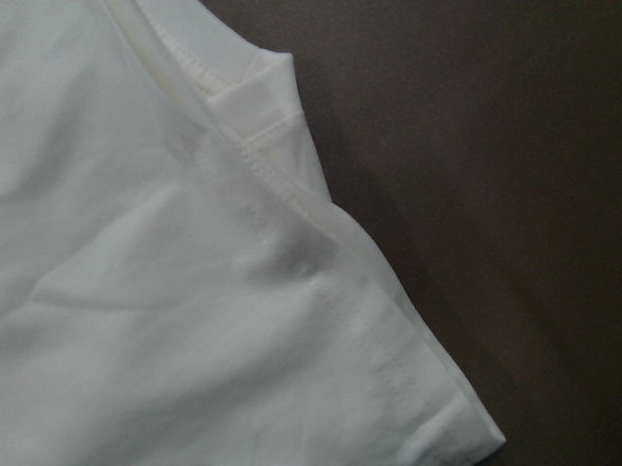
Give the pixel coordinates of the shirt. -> (146,321)
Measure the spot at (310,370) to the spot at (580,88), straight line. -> 14.6 cm
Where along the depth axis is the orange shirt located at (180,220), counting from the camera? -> no orange shirt visible
